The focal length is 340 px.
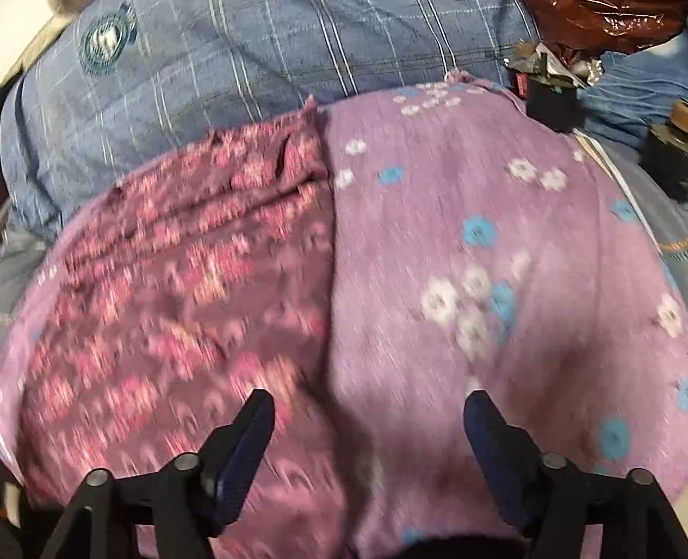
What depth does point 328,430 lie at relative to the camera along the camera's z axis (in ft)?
0.509

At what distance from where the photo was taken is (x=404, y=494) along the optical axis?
13.6cm

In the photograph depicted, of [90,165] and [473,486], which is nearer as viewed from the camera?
[473,486]

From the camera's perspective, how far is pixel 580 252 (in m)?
0.175

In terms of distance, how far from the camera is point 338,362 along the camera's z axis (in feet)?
0.613

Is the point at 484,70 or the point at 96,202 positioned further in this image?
the point at 96,202

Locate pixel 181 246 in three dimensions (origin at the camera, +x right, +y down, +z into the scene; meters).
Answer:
(-0.154, -0.033, 0.290)

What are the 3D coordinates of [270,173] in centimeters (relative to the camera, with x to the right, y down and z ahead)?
(-7.6, -10.9, 32.7)

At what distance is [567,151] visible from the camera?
232 millimetres

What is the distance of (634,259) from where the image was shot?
0.512ft

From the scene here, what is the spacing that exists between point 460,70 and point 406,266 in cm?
36.4

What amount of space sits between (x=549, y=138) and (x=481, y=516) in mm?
304

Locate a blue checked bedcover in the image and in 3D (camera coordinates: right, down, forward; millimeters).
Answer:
(250, 31), at (-142, -367, 381)

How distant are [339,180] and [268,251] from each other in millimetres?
98

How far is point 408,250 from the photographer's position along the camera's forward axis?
0.725ft

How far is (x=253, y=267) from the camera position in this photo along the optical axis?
0.233 metres

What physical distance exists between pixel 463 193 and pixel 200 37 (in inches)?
18.38

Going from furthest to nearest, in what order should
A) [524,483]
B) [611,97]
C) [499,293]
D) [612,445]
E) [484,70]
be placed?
[484,70], [611,97], [499,293], [612,445], [524,483]
